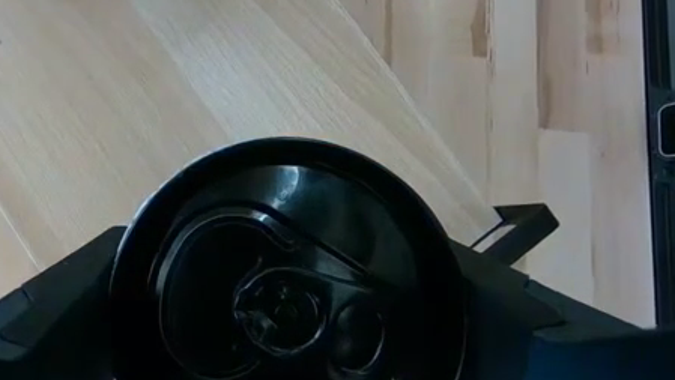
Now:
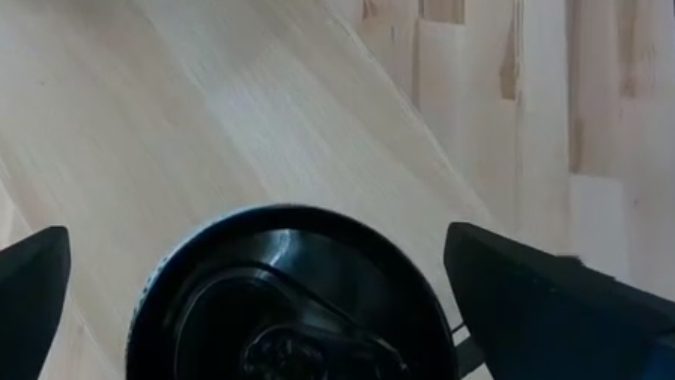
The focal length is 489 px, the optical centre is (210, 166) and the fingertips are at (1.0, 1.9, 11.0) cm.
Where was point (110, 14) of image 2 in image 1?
out of view
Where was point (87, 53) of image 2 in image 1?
[45, 7]
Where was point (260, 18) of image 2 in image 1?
out of view
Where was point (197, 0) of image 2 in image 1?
out of view
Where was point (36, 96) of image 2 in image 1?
out of view
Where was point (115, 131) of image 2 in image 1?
[76, 88]
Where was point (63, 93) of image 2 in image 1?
[22, 50]
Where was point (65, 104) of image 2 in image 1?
[24, 61]
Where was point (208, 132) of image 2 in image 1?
[173, 88]
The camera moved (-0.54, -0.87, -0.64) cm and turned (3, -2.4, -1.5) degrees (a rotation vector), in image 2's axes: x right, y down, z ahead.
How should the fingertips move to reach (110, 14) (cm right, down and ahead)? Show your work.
Match in image 1: out of view, so can't triangulate
Depth ≈ 25.8 cm
Right of the camera = (x − centre x) × depth / focal length = (110 − 210) × 25.8 / 489 = -5.3 cm
Down from the camera = (y − centre y) × depth / focal length = (14 − 166) × 25.8 / 489 = -8.0 cm
From the fingertips = (right, down, depth) − fingertips = (-5.3, -8.0, 25.8) − (1.0, 1.9, 11.0) = (-6.3, -9.9, 14.8) cm
Between the fingers? no
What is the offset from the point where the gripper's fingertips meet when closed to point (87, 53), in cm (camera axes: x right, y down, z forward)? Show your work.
Match in image 1: (45, 7)
Lens distortion: small
With the camera's turn undone = (45, 7) rotated by (-3, 2.4, 1.5) degrees = (74, 33)
Parallax in y = 33 − 53 = -20 px
Pixels from centre = 33 − 166 = -133 px
Depth = (focal length × move down − pixels from centre × move ahead) / parallax = (489 × (-0.87) − (-133) × (-0.64)) / (-20) = (-425.43 − 85.12) / (-20) = -510.55 / (-20) = 25.5 cm
Right of the camera = (x − centre x) × depth / focal length = (87 − 210) × 25.5 / 489 = -6.4 cm
Down from the camera = (y − centre y) × depth / focal length = (53 − 166) × 25.5 / 489 = -5.9 cm
From the fingertips = (right, down, depth) − fingertips = (-6.4, -5.9, 25.5) − (1.0, 1.9, 11.0) = (-7.4, -7.8, 14.5) cm
Between the fingers? no
